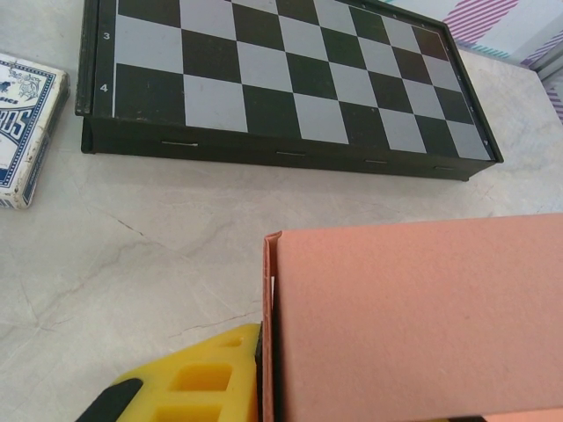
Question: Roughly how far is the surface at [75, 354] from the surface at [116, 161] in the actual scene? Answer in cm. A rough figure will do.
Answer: The distance separating the surface at [75, 354] and the surface at [116, 161] is roughly 12 cm.

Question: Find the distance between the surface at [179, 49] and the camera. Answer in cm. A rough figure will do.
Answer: As far as I can tell, the surface at [179, 49] is 23 cm from the camera.

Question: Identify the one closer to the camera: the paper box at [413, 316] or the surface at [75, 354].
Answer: Of the paper box at [413, 316] and the surface at [75, 354], nearest the camera position is the paper box at [413, 316].

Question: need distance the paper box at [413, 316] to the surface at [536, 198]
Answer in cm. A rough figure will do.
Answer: The real-world distance between the paper box at [413, 316] and the surface at [536, 198] is approximately 45 cm.

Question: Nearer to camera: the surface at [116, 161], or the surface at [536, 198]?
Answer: Of the surface at [116, 161] and the surface at [536, 198], the camera is closer to the surface at [116, 161].

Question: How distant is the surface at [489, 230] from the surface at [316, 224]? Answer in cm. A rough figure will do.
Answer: Between the surface at [316, 224] and the surface at [489, 230], the distance is 20 cm.

